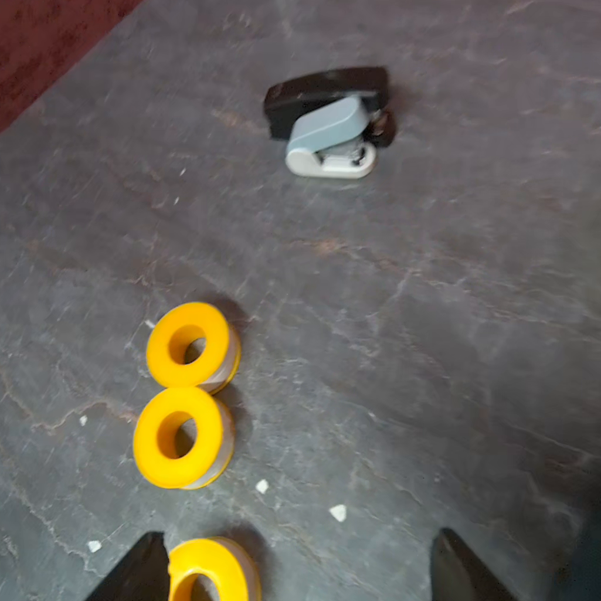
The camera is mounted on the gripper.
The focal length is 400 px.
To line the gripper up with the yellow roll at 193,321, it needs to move 7.0 centimetres to the left.
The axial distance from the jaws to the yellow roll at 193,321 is 17.9 centimetres.
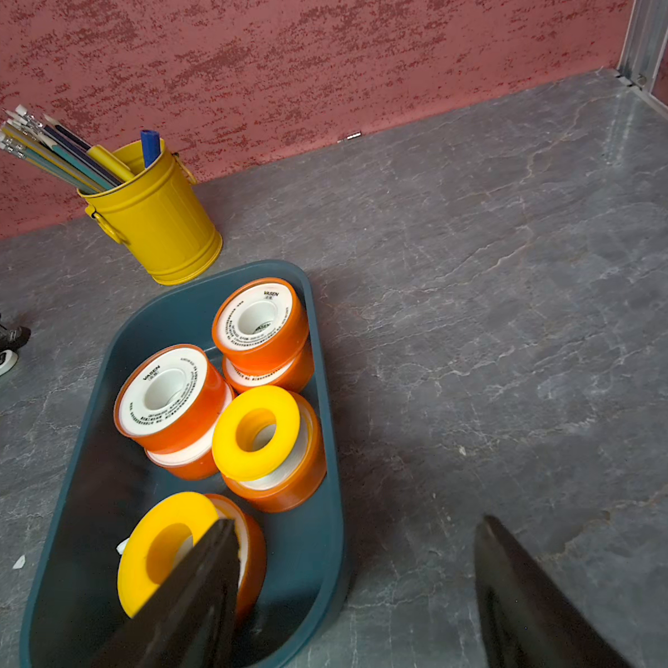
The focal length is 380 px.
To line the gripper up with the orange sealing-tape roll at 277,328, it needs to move 5.5 centimetres to the left.
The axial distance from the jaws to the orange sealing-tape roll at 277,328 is 18.1 centimetres.
